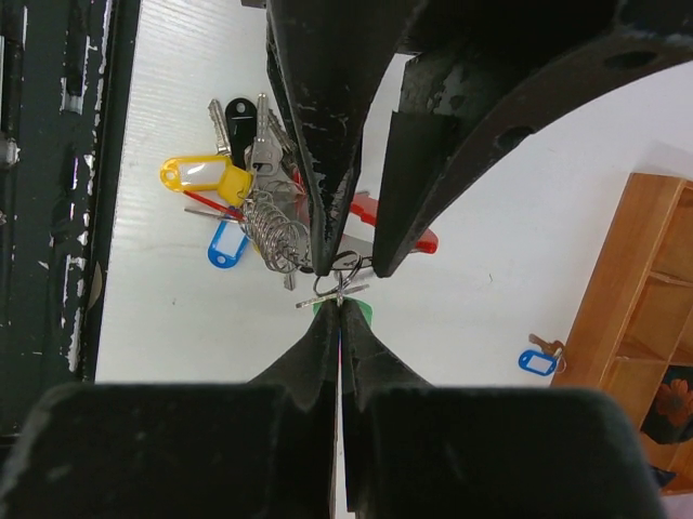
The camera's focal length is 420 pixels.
[INFO] pixel (683, 203) depth (metres): 0.425
[INFO] shallower of pixel (565, 244) and pixel (423, 16): pixel (423, 16)
[INFO] deeper object, pixel (301, 29) vs pixel (680, 315): pixel (680, 315)
[INFO] distance from camera to pixel (557, 274) (metres): 0.406
[INFO] pixel (40, 186) distance from viewpoint (metres): 0.251
[INFO] pixel (301, 29) to pixel (680, 315) dist (metres): 0.502
